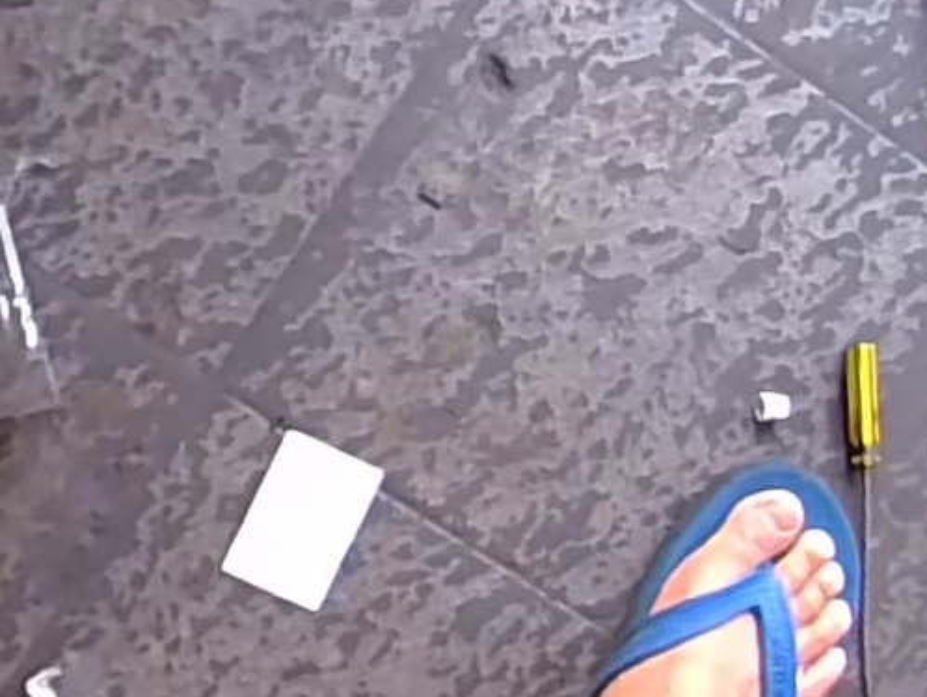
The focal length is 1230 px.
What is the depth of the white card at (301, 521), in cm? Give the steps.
Opposite edges: (335, 448), (266, 592)
Physical span ≈ 7.9 cm
Span in pixels = √((335 - 266)² + (592 - 448)²) = 160 px
Distance = focal length × physical span / span in pixels = 1230 × 7.9 / 160 = 60.7 cm
